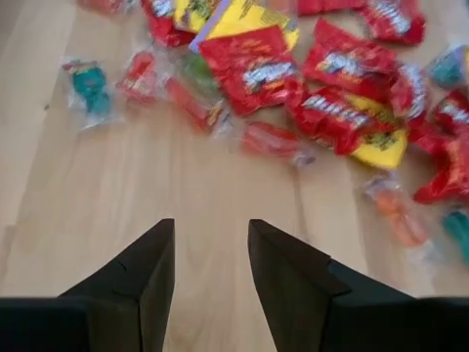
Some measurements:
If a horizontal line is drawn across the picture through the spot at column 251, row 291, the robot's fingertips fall above it.
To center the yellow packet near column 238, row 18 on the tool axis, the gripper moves 34mm to the right and 94mm up.
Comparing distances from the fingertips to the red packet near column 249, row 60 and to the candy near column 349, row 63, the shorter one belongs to the red packet.
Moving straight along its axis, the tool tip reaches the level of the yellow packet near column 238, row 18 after 214mm.
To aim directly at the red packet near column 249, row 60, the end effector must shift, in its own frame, up.
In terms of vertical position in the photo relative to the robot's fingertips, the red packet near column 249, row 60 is further up.
